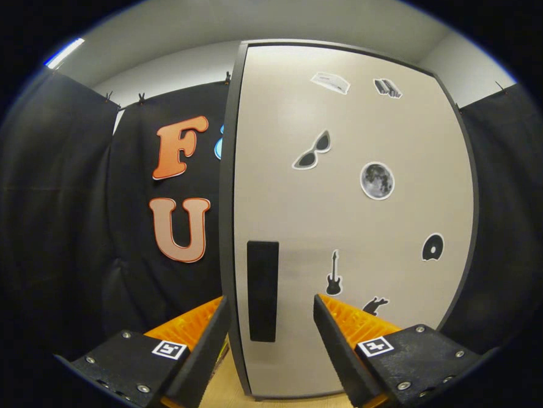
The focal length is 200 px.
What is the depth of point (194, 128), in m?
0.730
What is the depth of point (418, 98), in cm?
18.9
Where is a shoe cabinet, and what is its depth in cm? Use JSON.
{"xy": [354, 232], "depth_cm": 20.4}
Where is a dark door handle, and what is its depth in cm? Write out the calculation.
Location: (263, 291)
Endpoints: (247, 291), (277, 292)
Size in the image = sqrt((277 - 247)**2 + (292 - 291)**2) = 30 px
Actual size ~ 3.3 cm
Depth = focal length * actual size / size in the image = 200 * 3.3 / 30 = 22.0 cm
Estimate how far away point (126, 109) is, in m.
0.770
